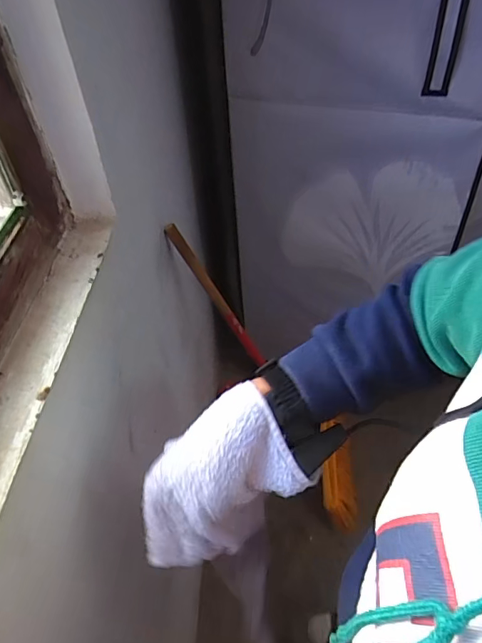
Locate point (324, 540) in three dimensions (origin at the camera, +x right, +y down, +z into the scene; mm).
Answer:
(216, 571, 1196)

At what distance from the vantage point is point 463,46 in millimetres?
745

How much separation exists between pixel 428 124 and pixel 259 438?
2.387 feet

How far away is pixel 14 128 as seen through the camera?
43.8cm

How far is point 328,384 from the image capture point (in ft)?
1.24

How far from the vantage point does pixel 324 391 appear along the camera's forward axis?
1.250 ft

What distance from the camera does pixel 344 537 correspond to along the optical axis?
3.968ft

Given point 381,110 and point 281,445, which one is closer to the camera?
point 281,445

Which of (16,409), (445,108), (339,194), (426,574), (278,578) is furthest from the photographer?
(278,578)

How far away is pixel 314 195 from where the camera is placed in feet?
3.33

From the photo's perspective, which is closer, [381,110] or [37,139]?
[37,139]

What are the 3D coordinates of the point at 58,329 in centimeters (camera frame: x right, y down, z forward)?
(-17.0, 0.8, 42.9)

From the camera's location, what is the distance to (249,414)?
368 mm

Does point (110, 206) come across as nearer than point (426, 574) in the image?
No

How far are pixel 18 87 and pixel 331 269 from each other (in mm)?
853

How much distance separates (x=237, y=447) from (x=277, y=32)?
813 mm

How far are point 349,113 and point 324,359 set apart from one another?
664mm

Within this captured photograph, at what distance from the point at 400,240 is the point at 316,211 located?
0.20 metres

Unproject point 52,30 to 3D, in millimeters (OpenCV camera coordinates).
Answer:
(-180, -278, 439)

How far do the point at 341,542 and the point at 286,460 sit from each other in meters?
0.98

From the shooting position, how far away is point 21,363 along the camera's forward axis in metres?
0.40

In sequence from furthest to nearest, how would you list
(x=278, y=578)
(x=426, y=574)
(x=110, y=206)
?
(x=278, y=578) > (x=110, y=206) > (x=426, y=574)

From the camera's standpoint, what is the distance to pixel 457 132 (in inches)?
32.72
